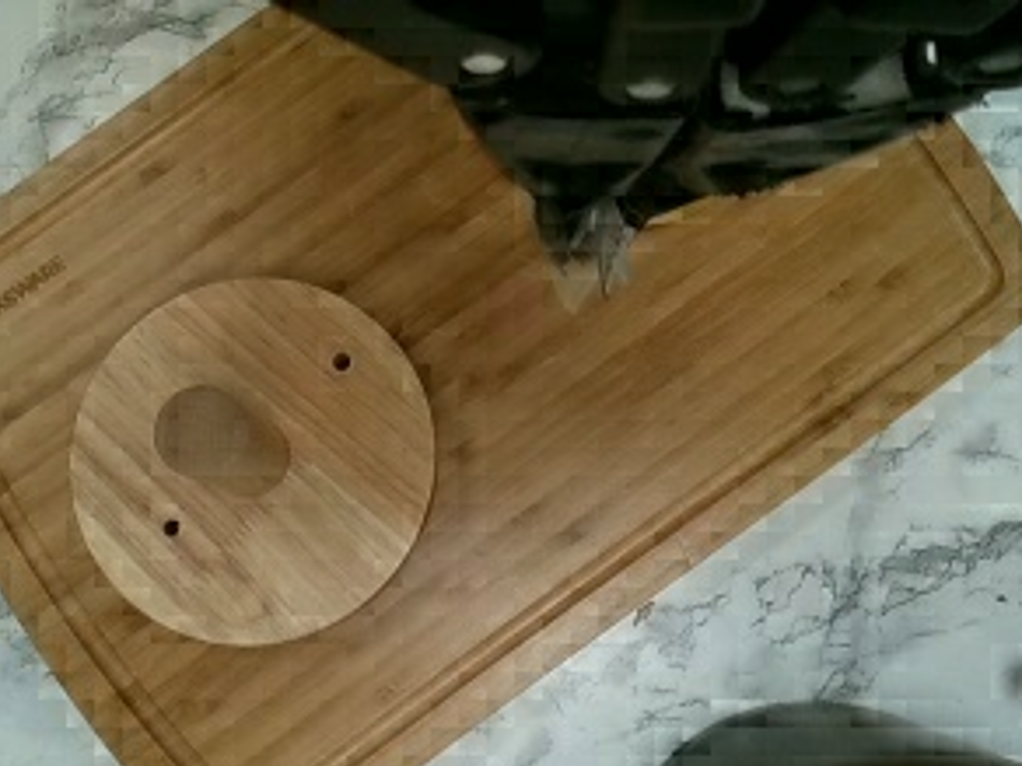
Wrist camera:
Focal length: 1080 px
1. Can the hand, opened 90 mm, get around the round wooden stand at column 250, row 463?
no
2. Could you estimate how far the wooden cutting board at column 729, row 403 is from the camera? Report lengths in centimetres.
42.1 cm
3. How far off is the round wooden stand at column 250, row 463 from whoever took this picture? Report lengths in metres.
0.360 m
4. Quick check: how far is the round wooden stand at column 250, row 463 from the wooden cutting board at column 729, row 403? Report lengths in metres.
0.190 m
